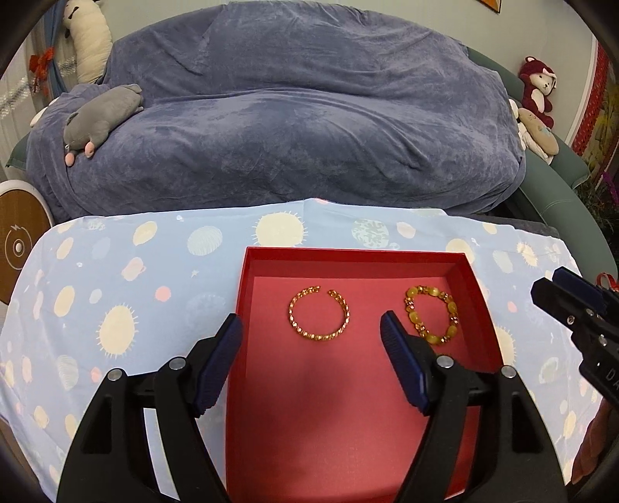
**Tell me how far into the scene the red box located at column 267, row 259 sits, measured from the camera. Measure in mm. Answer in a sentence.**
From where the picture was taken, the red box located at column 267, row 259 is about 227 mm away.

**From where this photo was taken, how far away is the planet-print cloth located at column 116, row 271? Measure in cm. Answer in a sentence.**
The depth of the planet-print cloth located at column 116, row 271 is 23.6 cm.

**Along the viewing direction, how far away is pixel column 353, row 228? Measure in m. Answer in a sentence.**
Measured from the camera, pixel column 353, row 228 is 0.307 m away.

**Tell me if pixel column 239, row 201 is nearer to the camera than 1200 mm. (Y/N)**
Y.

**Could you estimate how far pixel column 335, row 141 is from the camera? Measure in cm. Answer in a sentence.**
The range from the camera to pixel column 335, row 141 is 65.0 cm.

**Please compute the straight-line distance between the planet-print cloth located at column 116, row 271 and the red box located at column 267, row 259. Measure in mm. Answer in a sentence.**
The vector from the planet-print cloth located at column 116, row 271 to the red box located at column 267, row 259 has a length of 214 mm.

